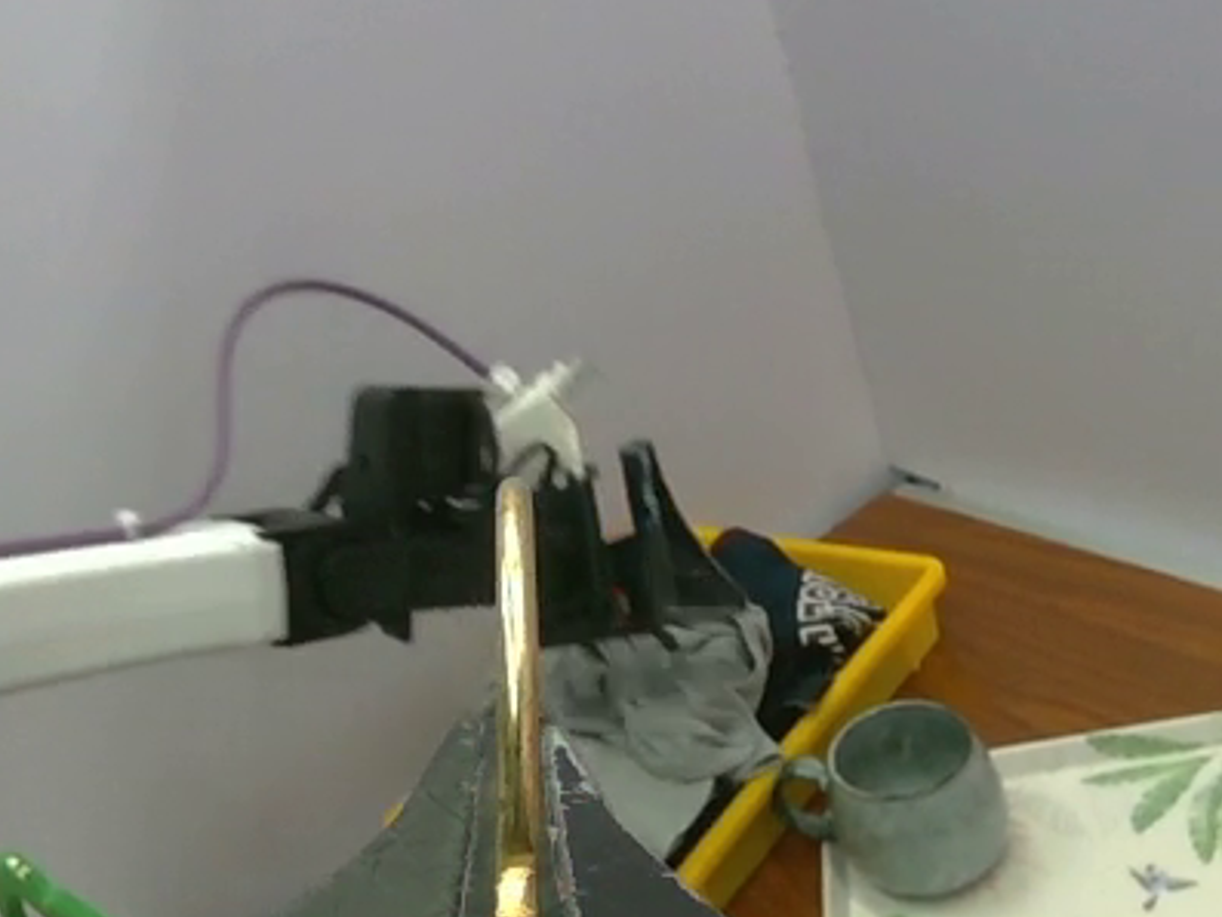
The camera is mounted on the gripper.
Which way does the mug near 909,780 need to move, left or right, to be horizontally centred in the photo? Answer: Left
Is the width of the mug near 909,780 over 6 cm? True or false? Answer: True
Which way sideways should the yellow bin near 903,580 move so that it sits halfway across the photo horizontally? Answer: Left
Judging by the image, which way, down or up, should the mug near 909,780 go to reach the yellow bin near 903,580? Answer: Up
